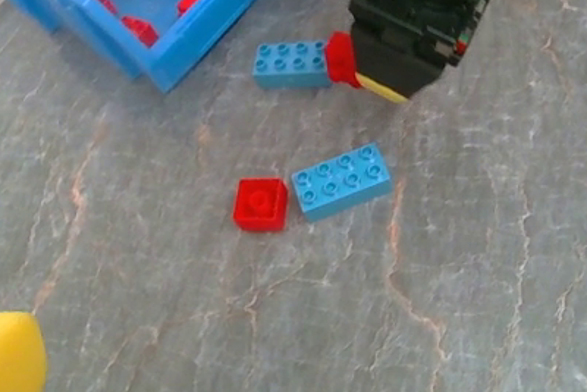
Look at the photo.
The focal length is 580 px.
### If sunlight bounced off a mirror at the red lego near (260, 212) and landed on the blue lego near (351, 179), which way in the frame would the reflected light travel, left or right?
Right.

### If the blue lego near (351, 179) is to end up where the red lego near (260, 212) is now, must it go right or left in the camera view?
Left.

